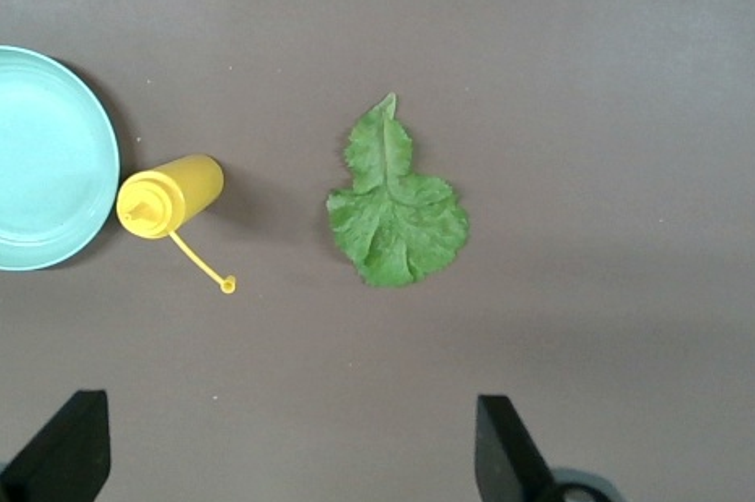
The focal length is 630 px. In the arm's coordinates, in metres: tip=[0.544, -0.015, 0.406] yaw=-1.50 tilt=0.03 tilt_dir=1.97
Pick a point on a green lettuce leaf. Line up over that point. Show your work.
Green lettuce leaf: at (397, 222)
Going straight down, the gripper lands at: (335, 191)
Offset right in the image ≈ 0.056 m
Offset up in the image ≈ -0.028 m
Image right, in the arm's axes = (cos(yaw), sin(yaw)) = (cos(-1.50), sin(-1.50)) = (0.071, -0.997)
Image up, in the arm's axes = (-sin(yaw), cos(yaw)) = (0.997, 0.071)
Move = offset right · image right + offset up · image up = 0.056 · (0.071, -0.997) + (-0.028) · (0.997, 0.071) = (-0.024, -0.058) m
New position = tip + move = (0.544, -0.015) + (-0.024, -0.058) = (0.520, -0.073) m
Length of the move = √((-0.024)² + (-0.058)²) = 0.063 m
Lined up to begin with (within 0.02 m)? 0.063 ≥ 0.02, so no
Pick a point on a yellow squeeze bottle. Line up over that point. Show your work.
Yellow squeeze bottle: at (164, 195)
Going straight down, the gripper lands at: (335, 191)
Offset right in the image ≈ -0.111 m
Offset up in the image ≈ 0.020 m
Image right, in the arm's axes = (cos(yaw), sin(yaw)) = (cos(-1.50), sin(-1.50)) = (0.071, -0.997)
Image up, in the arm's axes = (-sin(yaw), cos(yaw)) = (0.997, 0.071)
Move = offset right · image right + offset up · image up = -0.111 · (0.071, -0.997) + 0.020 · (0.997, 0.071) = (0.012, 0.112) m
New position = tip + move = (0.544, -0.015) + (0.012, 0.112) = (0.556, 0.097) m
Length of the move = √(0.012² + 0.112²) = 0.113 m
Lined up to begin with (within 0.02 m)? 0.113 ≥ 0.02, so no
